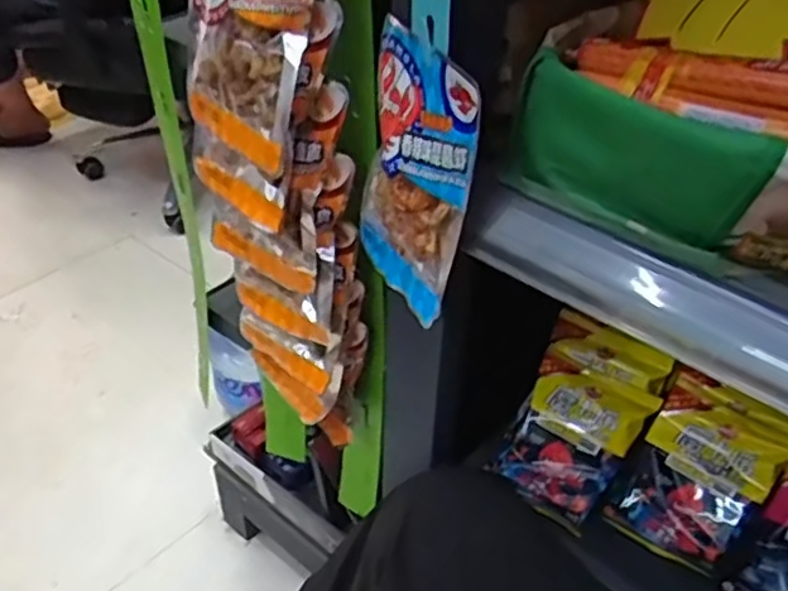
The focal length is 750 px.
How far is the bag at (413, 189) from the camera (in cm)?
48.5
